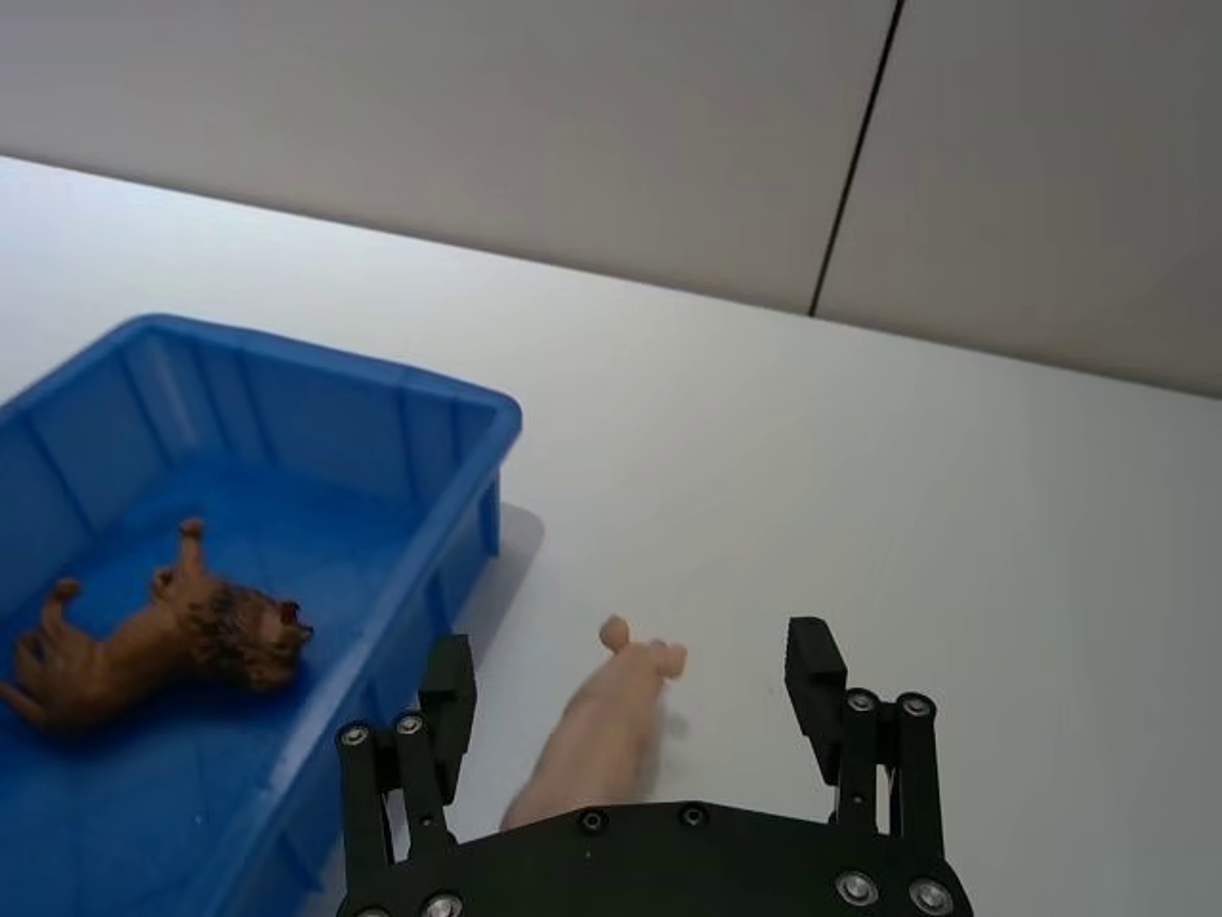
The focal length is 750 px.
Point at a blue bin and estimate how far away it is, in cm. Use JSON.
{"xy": [337, 472], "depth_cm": 34.6}
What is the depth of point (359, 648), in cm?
21.1
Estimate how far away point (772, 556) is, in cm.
34.5
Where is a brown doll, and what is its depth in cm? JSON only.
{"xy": [600, 744], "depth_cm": 22.0}
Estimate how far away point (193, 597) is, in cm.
25.8
